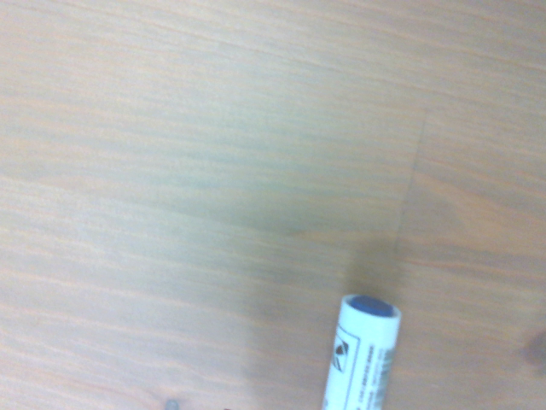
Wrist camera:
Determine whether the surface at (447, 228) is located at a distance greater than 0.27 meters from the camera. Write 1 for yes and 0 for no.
0
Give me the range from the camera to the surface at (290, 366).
Maybe 0.161 meters.
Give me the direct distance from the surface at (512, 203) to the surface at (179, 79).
Straight line: 0.103 meters.
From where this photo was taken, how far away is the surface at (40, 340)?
The surface at (40, 340) sits about 0.163 meters away.
